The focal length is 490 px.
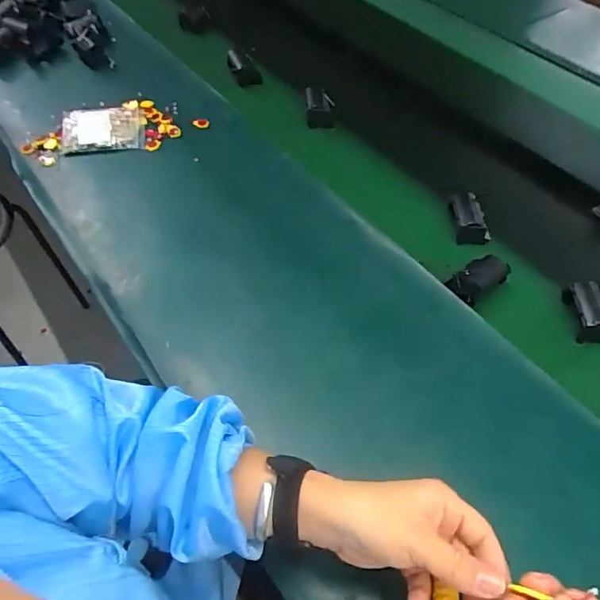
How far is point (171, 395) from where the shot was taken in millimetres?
398

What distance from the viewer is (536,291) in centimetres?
63.2

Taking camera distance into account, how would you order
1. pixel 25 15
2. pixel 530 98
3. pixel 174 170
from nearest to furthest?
pixel 174 170, pixel 530 98, pixel 25 15

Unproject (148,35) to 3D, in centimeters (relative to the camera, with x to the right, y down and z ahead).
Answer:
(-33.1, -57.9, 106.6)

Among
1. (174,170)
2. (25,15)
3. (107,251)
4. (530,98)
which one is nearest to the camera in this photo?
(107,251)

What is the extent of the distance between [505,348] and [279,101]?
605 millimetres

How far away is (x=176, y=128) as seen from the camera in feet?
2.727

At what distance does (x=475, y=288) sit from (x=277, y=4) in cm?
102.3

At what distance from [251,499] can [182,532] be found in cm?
5.7

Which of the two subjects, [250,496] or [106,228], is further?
[106,228]

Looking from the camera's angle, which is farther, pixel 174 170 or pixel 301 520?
pixel 174 170

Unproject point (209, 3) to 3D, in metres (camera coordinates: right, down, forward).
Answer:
(-0.220, -0.718, 1.180)

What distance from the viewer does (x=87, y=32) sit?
1.000 m

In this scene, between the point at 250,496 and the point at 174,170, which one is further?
the point at 174,170

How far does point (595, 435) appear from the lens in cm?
48.9

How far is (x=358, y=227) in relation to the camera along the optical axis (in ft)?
2.233

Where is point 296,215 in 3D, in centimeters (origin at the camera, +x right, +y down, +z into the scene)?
(-0.5, -12.6, 72.5)

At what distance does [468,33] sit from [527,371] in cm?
96.6

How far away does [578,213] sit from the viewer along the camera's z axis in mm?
762

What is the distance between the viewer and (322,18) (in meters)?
1.149

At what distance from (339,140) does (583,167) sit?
516 millimetres

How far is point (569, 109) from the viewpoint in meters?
0.957

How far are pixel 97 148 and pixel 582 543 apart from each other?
0.834 metres
